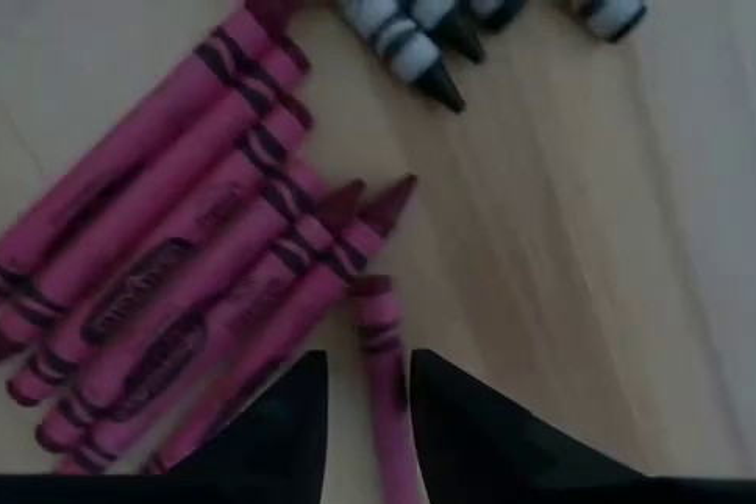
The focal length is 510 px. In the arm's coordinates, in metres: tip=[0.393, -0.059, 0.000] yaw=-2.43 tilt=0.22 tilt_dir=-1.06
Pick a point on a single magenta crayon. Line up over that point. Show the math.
Single magenta crayon: at (383, 389)
Going straight down, the gripper lands at: (372, 368)
Error right in the picture ≈ 0.002 m
Error up in the picture ≈ -0.005 m
Picture right, in the arm's axes = (cos(yaw), sin(yaw)) = (cos(-2.43), sin(-2.43)) = (-0.757, -0.653)
Picture up, in the arm's axes = (-sin(yaw), cos(yaw)) = (0.653, -0.757)
Move = error right × picture right + error up × picture up = 0.002 × (-0.757, -0.653) + (-0.005) × (0.653, -0.757) = (-0.005, 0.002) m
New position = tip + move = (0.393, -0.059) + (-0.005, 0.002) = (0.388, -0.057) m
Distance to move = √((-0.005)² + 0.002²) = 0.005 m
Already lined up (within 0.02 m)? 0.005 < 0.02, so yes
